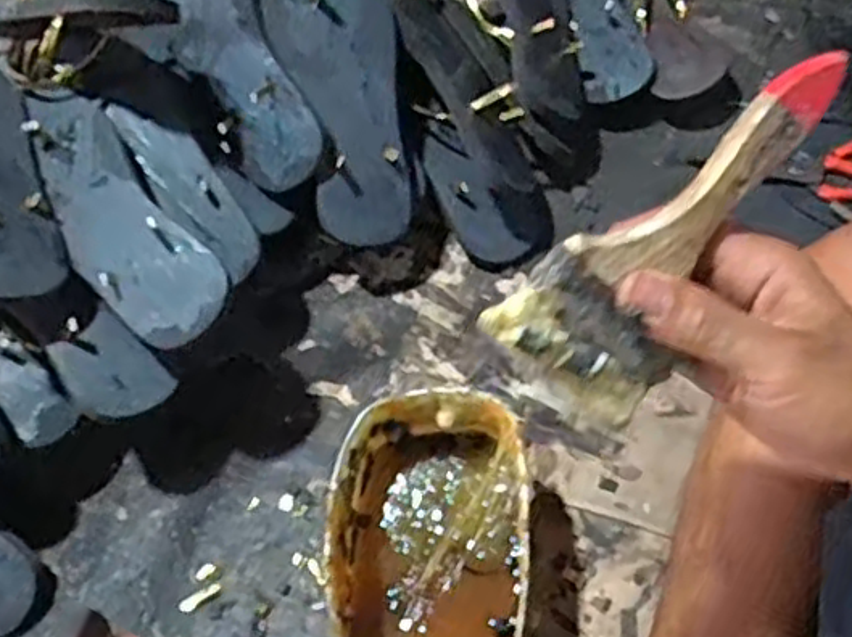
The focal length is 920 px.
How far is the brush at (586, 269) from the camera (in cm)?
35.4
